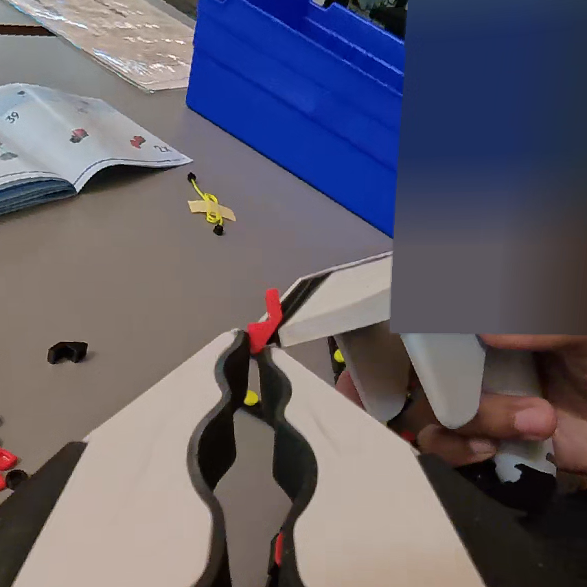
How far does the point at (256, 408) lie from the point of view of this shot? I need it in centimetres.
26.7 cm.

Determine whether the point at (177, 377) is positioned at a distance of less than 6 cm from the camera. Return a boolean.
False

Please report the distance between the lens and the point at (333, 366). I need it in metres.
0.323 m.

